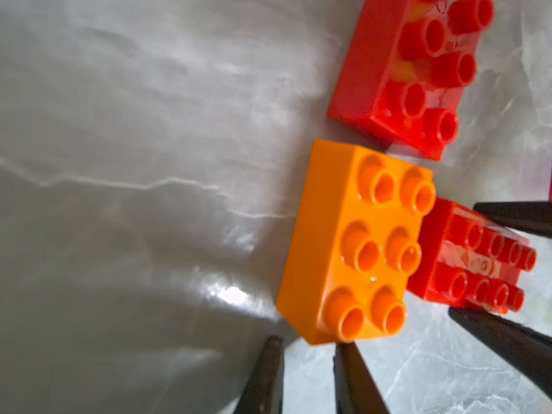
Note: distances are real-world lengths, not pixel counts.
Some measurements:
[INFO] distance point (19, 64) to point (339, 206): 6.8 centimetres.
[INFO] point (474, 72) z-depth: 8.5 centimetres.
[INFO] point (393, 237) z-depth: 8.8 centimetres.
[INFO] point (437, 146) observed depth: 9.1 centimetres.
